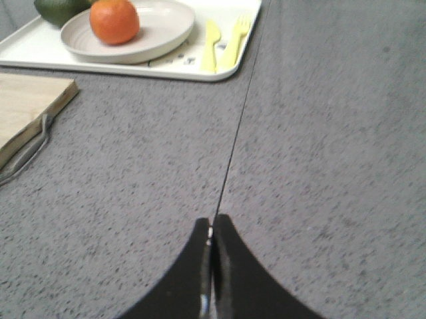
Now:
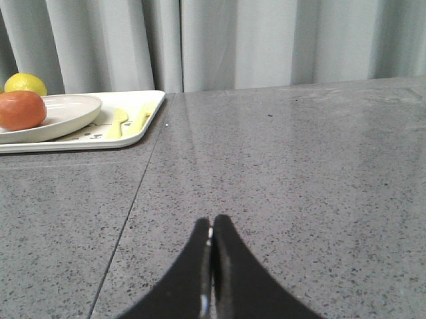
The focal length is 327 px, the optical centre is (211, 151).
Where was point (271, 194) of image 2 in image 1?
[377, 175]
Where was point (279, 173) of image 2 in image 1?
[389, 146]
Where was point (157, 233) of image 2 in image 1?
[255, 204]
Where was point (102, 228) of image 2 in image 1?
[203, 187]
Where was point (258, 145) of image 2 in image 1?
[368, 99]
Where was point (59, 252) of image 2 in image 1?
[167, 207]
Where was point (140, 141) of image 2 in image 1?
[235, 74]
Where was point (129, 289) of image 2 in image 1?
hidden
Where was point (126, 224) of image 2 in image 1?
[225, 186]
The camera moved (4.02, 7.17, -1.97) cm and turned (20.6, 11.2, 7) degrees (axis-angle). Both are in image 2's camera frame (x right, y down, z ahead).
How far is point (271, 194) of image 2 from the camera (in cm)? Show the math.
Match in image 1: (377, 175)
Lens distortion: small
Corrected for the turn = (377, 175) rotated by (-20.6, -11.2, -7) degrees = (321, 277)
Disparity in y = 277 - 194 = 83 px
Pixels from centre = 277 - 151 = 126 px
Depth = (focal length * move down - pixels from centre * move ahead) / disparity = (327 * 7.17 - 126 * (-1.97)) / 83 = (2344.59 - (-248.22)) / 83 = 2592.81 / 83 = 31.2 cm
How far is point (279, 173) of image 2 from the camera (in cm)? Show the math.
Match in image 1: (389, 146)
Lens distortion: small
Corrected for the turn = (389, 146) rotated by (-20.6, -11.2, -7) degrees = (324, 246)
Disparity in y = 246 - 173 = 73 px
Pixels from centre = 246 - 151 = 95 px
Depth = (focal length * move down - pixels from centre * move ahead) / disparity = (327 * 7.17 - 95 * (-1.97)) / 73 = (2344.59 - (-187.15)) / 73 = 2531.74 / 73 = 34.7 cm
